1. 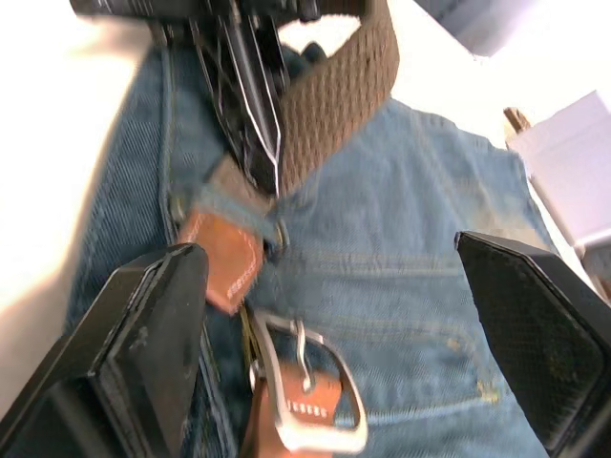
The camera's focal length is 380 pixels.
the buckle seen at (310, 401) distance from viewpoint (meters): 0.11
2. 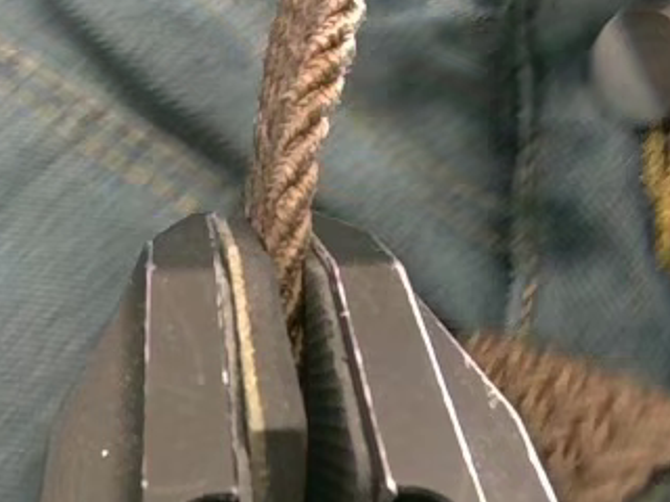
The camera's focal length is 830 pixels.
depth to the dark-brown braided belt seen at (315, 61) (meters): 0.08
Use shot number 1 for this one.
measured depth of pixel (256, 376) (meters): 0.12
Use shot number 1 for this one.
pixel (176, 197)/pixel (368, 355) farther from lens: pixel (368, 355)
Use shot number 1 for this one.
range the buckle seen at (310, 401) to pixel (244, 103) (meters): 0.11
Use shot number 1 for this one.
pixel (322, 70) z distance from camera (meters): 0.15
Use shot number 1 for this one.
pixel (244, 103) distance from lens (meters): 0.15
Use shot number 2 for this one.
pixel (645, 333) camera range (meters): 0.12
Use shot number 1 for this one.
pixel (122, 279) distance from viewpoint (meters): 0.07
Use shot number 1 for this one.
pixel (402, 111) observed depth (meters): 0.34
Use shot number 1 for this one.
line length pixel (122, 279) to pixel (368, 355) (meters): 0.13
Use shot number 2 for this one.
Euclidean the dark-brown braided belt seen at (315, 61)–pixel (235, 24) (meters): 0.08
